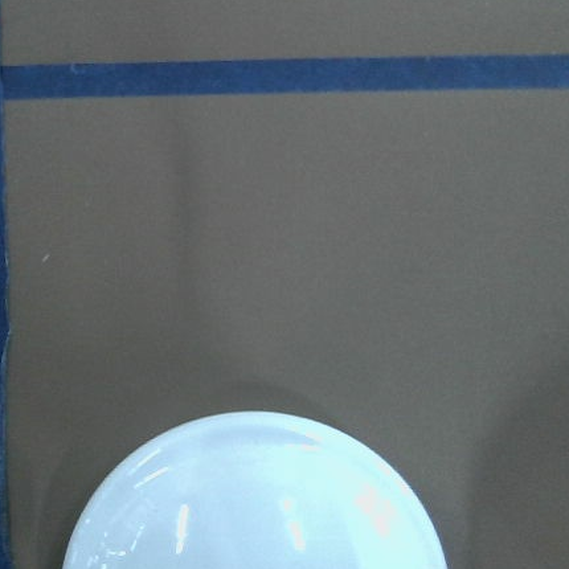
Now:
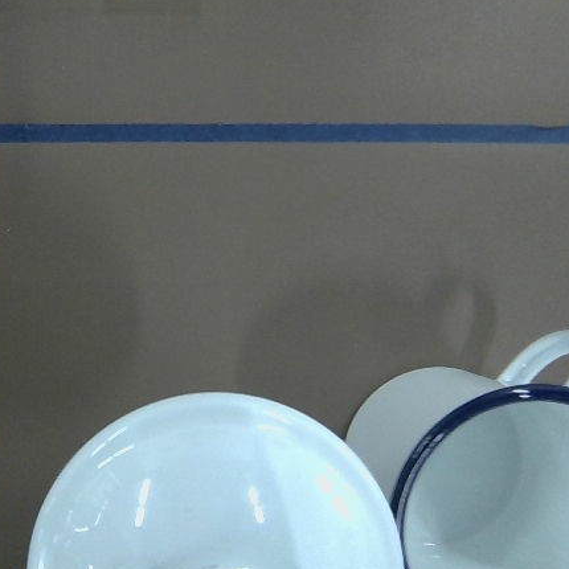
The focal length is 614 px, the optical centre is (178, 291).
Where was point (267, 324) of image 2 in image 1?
[514, 418]
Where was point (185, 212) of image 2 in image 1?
[365, 219]
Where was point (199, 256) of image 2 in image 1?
[390, 298]
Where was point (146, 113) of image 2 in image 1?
[291, 38]
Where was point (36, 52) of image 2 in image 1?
out of view
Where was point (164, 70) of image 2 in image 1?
out of view
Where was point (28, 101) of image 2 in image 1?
[74, 22]
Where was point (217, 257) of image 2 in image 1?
[423, 299]
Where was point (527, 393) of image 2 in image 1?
out of view
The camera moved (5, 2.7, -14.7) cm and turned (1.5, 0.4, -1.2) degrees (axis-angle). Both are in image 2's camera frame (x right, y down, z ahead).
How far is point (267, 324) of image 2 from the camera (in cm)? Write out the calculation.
Same point in image 1: (514, 418)
Lens distortion: small
Corrected for the turn = (514, 418) rotated by (-1.5, -0.4, 1.2) degrees = (508, 441)
Parallax in x = 508 - 267 = 241 px
Pixels from centre = 508 - 178 = 330 px
Depth = (focal length · move right - pixels from centre · move ahead) / parallax = (614 · 5 - 330 · (-14.7)) / 241 = (3070 - (-4851)) / 241 = 7921 / 241 = 32.9 cm
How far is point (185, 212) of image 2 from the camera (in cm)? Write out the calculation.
Same point in image 1: (365, 219)
Lens distortion: small
Corrected for the turn = (365, 219) rotated by (-1.5, -0.4, 1.2) degrees = (361, 239)
Parallax in x = 361 - 185 = 176 px
Pixels from centre = 361 - 178 = 183 px
Depth = (focal length · move right - pixels from centre · move ahead) / parallax = (614 · 5 - 183 · (-14.7)) / 176 = (3070 - (-2690.1)) / 176 = 5760.1 / 176 = 32.7 cm
